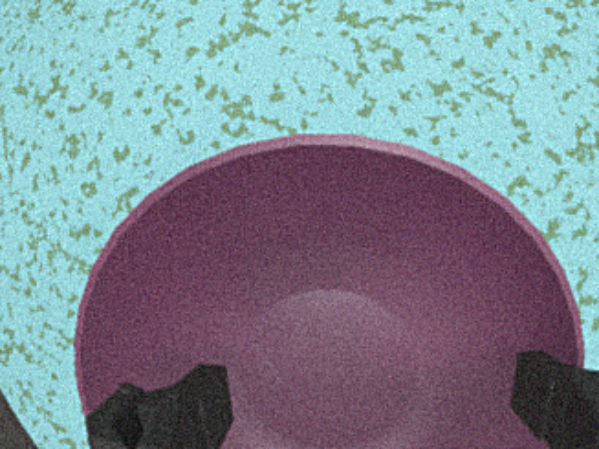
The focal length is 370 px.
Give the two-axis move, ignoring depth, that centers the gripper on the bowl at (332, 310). left by 0.015 m, then up by 0.020 m
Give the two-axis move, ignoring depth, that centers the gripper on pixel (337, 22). left by 0.013 m, then up by 0.138 m
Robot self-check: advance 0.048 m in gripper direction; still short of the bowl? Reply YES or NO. NO
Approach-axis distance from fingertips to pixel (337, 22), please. around 0.036 m
